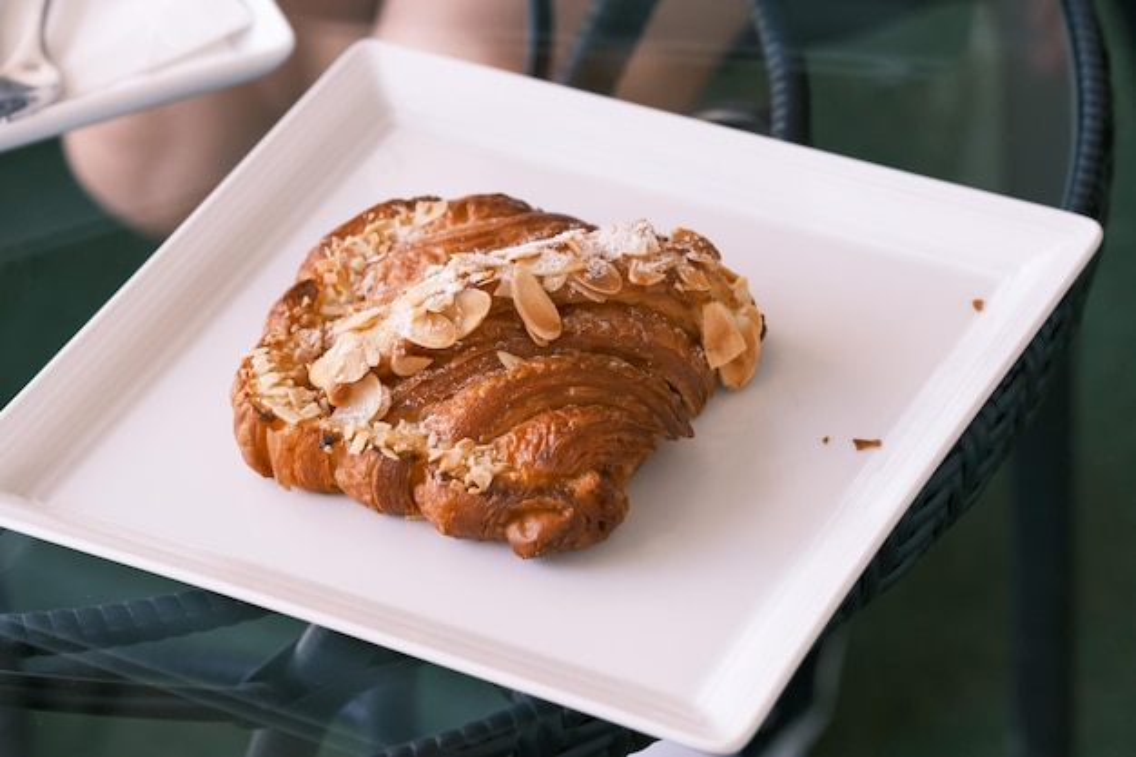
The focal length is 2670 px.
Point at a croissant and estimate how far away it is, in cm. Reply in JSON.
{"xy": [492, 365], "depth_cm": 67.6}
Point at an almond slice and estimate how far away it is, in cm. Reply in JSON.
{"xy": [750, 354], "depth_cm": 70.3}
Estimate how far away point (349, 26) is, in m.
0.880
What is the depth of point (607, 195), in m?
0.781
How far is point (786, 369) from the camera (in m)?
0.717
